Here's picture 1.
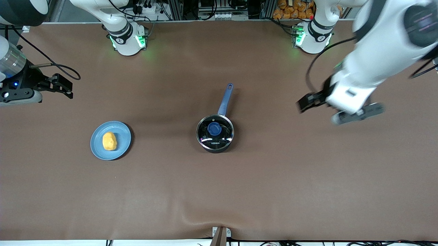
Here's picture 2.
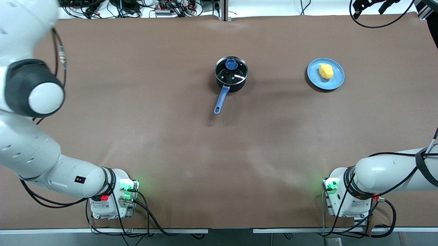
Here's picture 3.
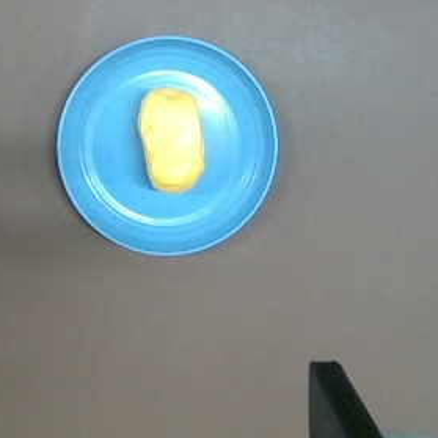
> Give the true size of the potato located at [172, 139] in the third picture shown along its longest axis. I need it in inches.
3.6
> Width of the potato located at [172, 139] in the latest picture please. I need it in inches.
2.1
